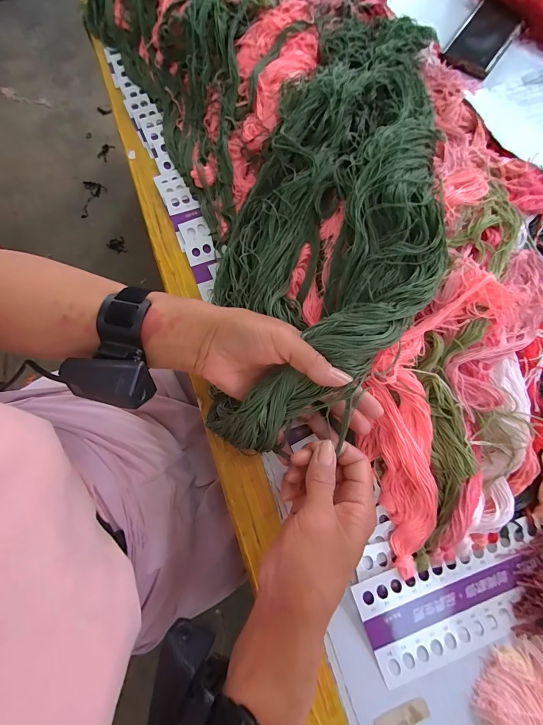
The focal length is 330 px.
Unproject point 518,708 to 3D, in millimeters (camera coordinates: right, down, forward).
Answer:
(198, 277, 269)

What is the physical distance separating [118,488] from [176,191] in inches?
13.93

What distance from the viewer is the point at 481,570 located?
0.979ft

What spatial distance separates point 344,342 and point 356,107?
0.267 metres

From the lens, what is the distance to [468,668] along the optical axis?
0.284 m

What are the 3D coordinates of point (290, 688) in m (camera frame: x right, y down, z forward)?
(0.011, 0.201, 0.204)

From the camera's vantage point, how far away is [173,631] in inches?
9.00

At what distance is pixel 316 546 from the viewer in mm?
217

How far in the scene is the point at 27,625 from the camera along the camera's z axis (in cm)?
15.8

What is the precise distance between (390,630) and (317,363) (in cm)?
24.5

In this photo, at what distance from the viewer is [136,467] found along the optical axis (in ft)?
1.102

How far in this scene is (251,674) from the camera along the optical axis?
21.6 cm

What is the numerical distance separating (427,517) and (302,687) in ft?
0.537

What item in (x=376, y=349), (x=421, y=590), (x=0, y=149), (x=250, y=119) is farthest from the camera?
(x=0, y=149)

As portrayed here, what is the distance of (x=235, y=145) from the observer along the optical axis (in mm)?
391

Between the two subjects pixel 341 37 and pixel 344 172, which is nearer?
pixel 344 172

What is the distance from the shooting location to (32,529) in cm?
17.8

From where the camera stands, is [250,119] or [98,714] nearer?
[98,714]

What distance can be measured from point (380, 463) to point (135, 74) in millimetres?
609

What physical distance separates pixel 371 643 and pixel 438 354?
0.260 m

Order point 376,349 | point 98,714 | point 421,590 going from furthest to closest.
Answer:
point 421,590, point 376,349, point 98,714

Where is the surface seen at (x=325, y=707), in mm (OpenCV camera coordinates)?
(45, 286, 276)

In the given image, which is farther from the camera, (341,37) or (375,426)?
(341,37)
